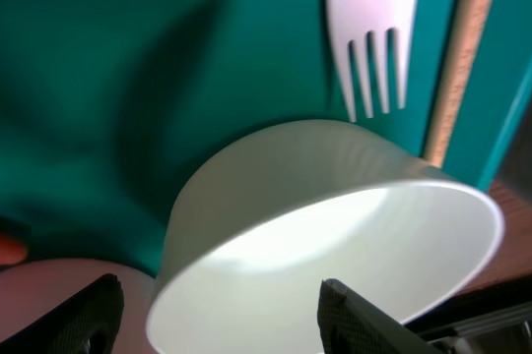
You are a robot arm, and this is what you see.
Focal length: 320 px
Prompt: Required end-effector translation to the white cup seen at (304, 206) (centimetres)?
Response: right: 2.0; up: 3.4; back: 0.7

